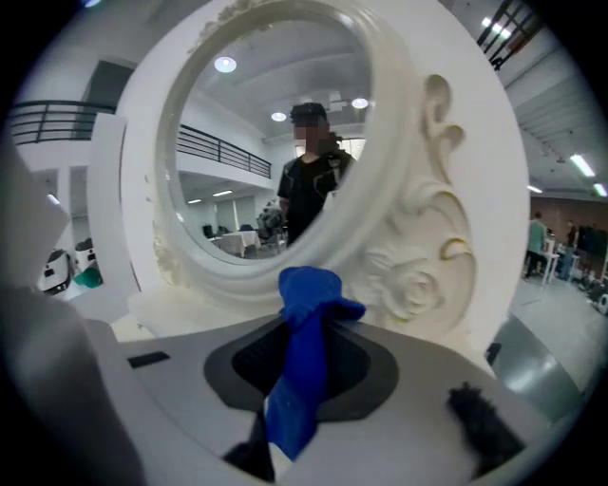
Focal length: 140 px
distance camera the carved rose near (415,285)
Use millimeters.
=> 120mm
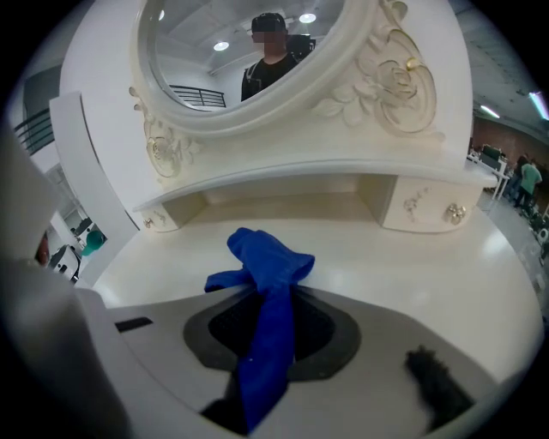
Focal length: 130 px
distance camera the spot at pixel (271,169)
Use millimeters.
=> 125mm
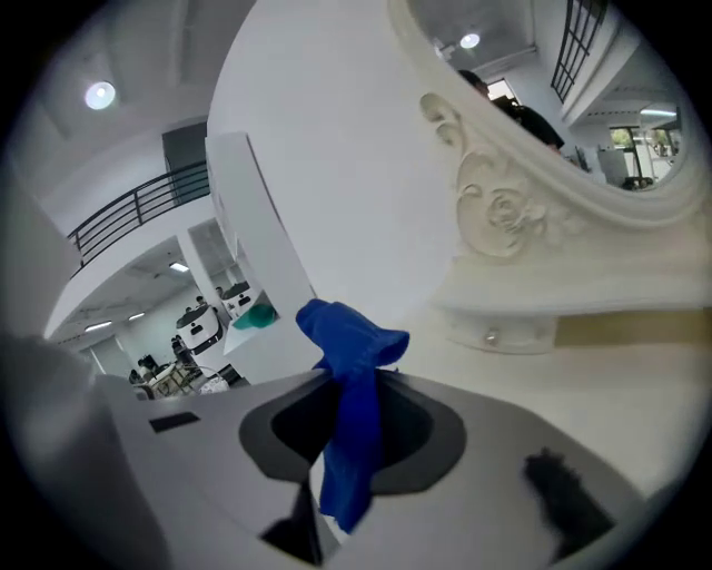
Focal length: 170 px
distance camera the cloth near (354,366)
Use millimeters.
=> 88mm
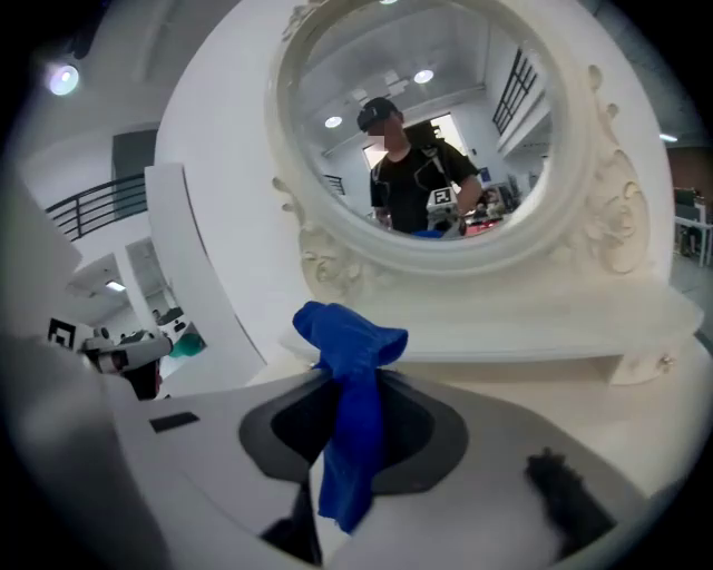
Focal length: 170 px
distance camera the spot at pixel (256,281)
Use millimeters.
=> 581mm
